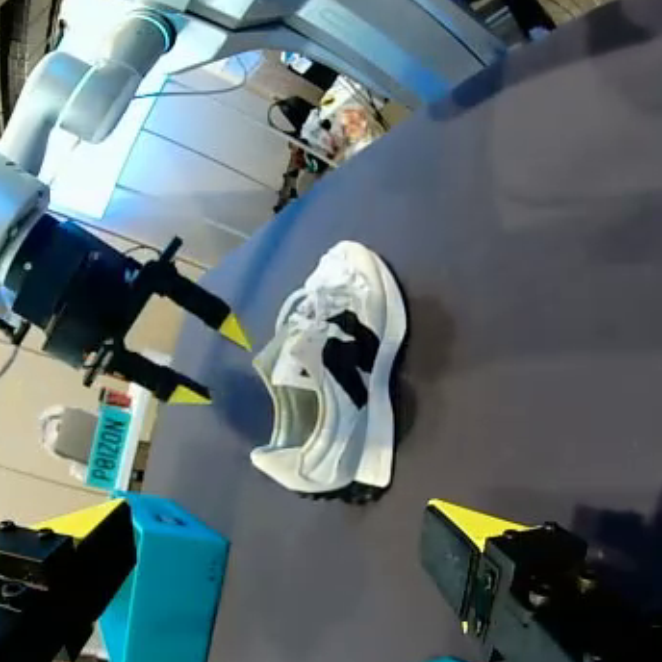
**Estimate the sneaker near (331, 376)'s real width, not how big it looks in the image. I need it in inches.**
Roughly 5.4 inches

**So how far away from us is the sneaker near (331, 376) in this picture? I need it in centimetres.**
Roughly 36.1 centimetres

